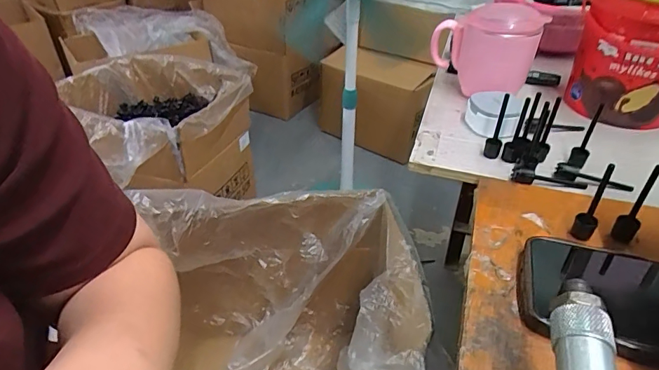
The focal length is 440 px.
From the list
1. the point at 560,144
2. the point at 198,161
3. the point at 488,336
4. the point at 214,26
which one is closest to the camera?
the point at 488,336

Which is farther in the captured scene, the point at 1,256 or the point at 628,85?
the point at 628,85

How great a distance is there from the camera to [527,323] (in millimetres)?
266

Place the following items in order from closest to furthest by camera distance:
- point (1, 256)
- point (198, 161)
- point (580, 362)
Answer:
point (580, 362)
point (1, 256)
point (198, 161)

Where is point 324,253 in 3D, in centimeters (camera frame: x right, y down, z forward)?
(-1.0, 13.1, 84.2)

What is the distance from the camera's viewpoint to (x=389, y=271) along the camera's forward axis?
68.0cm

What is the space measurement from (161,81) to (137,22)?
453 millimetres

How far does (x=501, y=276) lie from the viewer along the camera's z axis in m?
0.300

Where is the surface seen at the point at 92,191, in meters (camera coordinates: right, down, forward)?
(-0.131, 0.004, 0.244)

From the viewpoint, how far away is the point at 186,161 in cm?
104.7

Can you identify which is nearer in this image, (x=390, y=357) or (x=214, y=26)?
(x=390, y=357)

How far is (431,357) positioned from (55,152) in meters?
0.482

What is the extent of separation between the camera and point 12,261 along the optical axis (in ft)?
0.680

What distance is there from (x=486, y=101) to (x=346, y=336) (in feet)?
2.074

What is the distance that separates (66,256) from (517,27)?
428 mm

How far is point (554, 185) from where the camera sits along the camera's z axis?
14.87 inches

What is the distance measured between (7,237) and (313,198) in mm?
597

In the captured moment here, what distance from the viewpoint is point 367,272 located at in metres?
0.898

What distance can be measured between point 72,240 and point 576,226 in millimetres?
333

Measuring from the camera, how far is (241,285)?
983 mm

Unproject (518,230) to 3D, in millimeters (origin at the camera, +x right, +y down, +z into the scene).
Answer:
(143, 35, 332)

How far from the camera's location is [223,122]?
1126 millimetres

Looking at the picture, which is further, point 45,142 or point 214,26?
point 214,26
